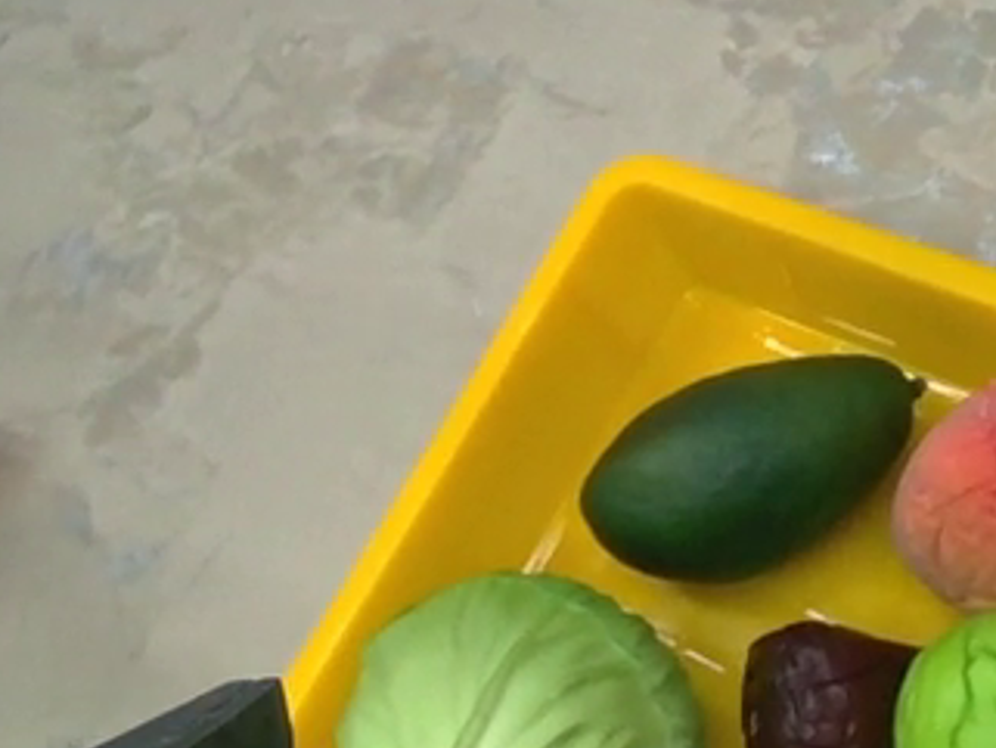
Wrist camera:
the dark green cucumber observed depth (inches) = 14
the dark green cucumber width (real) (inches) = 2
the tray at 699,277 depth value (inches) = 18
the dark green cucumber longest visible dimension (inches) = 4
